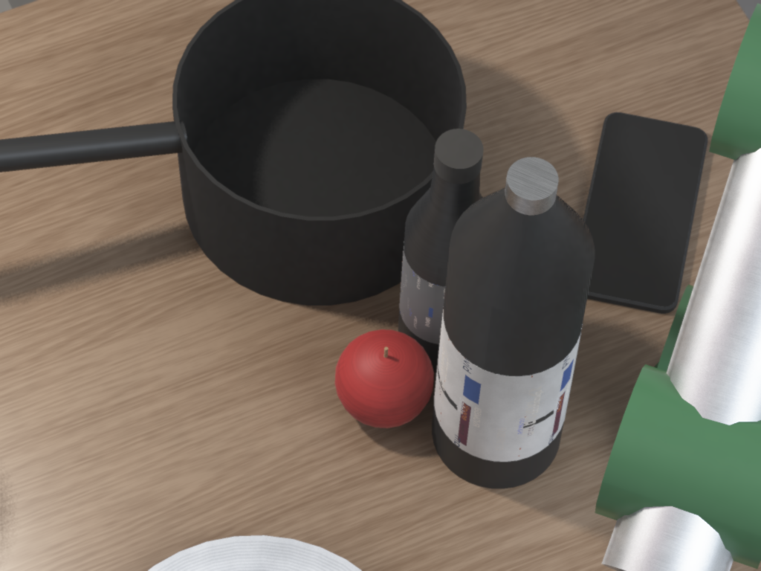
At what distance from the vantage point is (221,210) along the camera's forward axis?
1782mm

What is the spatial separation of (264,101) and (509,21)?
0.198m

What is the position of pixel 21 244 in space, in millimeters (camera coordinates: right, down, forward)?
(-252, -29, 1864)

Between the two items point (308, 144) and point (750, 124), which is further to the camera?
point (308, 144)

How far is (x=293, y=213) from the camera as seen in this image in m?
1.880

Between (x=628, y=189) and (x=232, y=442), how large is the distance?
1.127 ft

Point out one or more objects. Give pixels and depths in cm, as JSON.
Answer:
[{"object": "phone", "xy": [643, 210], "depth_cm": 188.5}]

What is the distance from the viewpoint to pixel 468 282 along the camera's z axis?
158.2cm

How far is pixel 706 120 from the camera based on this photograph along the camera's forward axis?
1936 mm

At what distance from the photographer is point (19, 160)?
1.745 meters

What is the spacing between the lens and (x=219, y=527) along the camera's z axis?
69.09 inches

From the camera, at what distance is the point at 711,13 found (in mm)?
1987

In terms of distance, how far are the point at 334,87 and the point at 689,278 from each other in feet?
0.971

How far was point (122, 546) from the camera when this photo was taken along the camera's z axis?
1.746m

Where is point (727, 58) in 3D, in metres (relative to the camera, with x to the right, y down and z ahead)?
(0.258, -0.169, 1.966)

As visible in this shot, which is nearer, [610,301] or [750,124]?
[750,124]

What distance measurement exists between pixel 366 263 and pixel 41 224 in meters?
0.241

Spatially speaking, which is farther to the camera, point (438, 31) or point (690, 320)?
point (438, 31)
